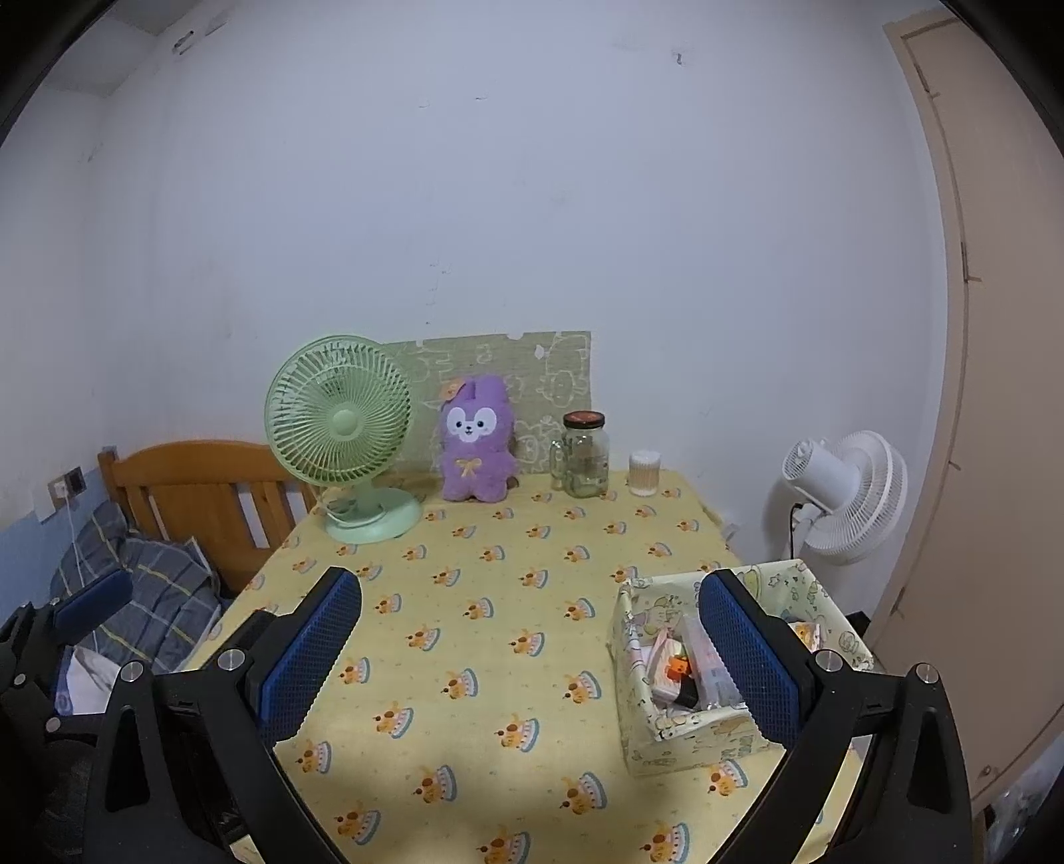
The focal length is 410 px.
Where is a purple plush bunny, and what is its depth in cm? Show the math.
Location: (478, 463)
Endpoints: (477, 376), (480, 500)
Apparent span = √((480 - 477)² + (500 - 376)²) = 124 px
Actual span ≈ 22.5 cm
Distance from the camera = focal length · actual span / apparent span = 410 · 22.5 / 124 = 74.4 cm
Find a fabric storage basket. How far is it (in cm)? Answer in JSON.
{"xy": [659, 742], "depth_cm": 20.9}
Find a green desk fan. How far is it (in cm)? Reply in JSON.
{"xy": [338, 400], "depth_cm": 49.4}
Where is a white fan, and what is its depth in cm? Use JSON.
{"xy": [855, 481], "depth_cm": 61.8}
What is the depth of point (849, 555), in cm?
58.9
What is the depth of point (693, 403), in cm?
77.5
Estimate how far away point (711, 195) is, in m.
0.62
